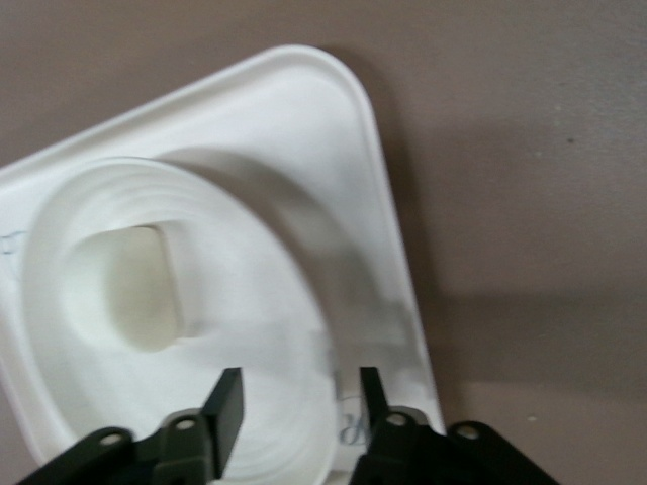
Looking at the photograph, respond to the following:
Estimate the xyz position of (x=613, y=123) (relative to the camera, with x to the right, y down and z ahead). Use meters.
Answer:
(0.097, -0.041, 0.131)

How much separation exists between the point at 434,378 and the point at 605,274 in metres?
0.081

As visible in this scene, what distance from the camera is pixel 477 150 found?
5.83 inches

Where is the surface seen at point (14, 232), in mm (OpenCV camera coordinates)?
(-211, -8, 263)

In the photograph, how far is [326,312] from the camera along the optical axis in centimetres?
18.8

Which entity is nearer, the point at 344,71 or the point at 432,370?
the point at 344,71

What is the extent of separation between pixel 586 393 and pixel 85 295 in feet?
0.708

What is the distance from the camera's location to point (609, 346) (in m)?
0.147

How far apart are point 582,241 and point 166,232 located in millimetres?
189

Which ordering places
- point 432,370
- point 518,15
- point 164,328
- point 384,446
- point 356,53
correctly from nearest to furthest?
1. point 384,446
2. point 518,15
3. point 356,53
4. point 432,370
5. point 164,328

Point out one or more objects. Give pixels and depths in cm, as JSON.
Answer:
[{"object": "tray", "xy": [369, 152], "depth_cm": 16.1}, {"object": "plate", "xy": [253, 304], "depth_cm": 20.1}, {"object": "bun", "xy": [126, 288], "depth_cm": 18.3}]

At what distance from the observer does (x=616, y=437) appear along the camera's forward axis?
0.154 metres

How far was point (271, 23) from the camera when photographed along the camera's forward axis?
16.6 centimetres

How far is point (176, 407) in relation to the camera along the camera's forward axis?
24.0cm

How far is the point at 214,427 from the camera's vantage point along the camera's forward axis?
12.1 centimetres

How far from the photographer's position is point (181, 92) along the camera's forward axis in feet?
0.600

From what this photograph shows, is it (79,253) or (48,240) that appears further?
(48,240)

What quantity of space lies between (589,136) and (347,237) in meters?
0.097
